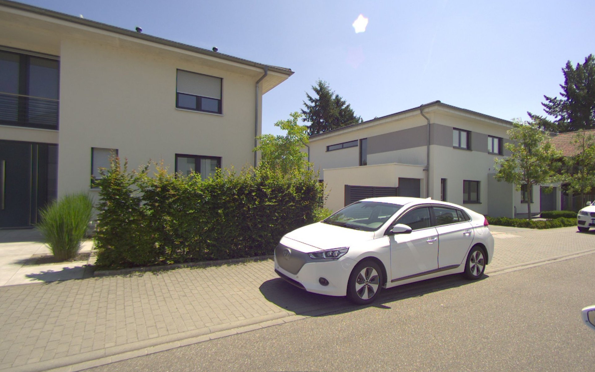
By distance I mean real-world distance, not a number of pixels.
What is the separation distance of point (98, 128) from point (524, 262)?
39.7 feet

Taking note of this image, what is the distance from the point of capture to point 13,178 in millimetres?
9339

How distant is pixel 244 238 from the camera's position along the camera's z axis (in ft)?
23.0

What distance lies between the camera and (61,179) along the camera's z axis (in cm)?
900

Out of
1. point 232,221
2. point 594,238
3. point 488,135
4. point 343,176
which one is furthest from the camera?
point 488,135

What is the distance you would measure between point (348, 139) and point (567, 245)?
16.5 metres

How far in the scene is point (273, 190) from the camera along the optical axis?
7482 mm

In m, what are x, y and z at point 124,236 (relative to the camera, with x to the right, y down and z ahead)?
(-3.28, 0.93, 5.82)

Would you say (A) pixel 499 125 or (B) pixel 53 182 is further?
(A) pixel 499 125

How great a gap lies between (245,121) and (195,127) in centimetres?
193

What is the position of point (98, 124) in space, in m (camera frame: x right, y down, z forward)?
(-6.10, -1.82, 9.46)

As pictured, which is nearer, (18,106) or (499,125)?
(18,106)

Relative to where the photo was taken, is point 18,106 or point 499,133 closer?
point 18,106

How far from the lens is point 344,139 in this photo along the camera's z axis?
24489mm

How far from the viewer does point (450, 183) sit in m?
18.7

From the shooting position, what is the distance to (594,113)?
43925 mm

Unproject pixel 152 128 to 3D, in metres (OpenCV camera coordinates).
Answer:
(-4.83, -1.85, 10.24)

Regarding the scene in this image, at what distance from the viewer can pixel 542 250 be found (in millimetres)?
8431

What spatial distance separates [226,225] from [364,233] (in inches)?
136

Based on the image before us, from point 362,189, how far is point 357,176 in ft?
12.3

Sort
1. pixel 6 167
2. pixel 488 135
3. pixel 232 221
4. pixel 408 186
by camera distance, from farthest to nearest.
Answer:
pixel 488 135 > pixel 408 186 > pixel 6 167 > pixel 232 221

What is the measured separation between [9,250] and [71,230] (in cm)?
149

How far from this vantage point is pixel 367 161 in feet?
72.8
